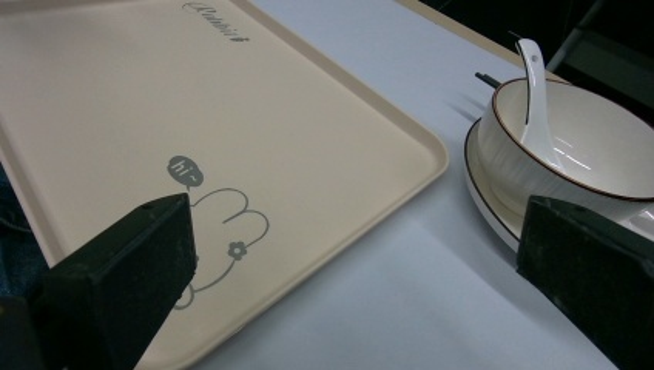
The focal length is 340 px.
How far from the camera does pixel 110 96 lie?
26.5cm

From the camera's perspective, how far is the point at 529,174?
196mm

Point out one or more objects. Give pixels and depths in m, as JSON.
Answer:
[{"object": "bowl", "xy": [594, 145], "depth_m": 0.251}, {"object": "spoon", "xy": [539, 108], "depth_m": 0.245}]

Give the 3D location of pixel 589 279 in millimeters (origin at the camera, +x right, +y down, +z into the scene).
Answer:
(56, 20, 71)

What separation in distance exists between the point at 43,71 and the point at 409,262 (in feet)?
1.055

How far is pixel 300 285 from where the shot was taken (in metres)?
0.193

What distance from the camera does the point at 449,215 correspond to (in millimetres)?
246

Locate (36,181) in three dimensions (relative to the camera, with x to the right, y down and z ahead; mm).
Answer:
(-180, -2, 207)

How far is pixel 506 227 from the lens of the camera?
208 mm

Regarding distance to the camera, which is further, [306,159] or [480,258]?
[306,159]

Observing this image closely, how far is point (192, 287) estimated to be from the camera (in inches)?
7.12

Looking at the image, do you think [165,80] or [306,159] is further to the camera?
[165,80]

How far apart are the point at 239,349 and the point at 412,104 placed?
0.263 m

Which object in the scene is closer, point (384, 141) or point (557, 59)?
point (384, 141)

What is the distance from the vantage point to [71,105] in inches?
9.93

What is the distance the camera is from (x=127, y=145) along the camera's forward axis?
0.777ft

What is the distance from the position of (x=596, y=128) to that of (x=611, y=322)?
24.4cm

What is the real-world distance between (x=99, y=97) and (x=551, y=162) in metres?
0.350
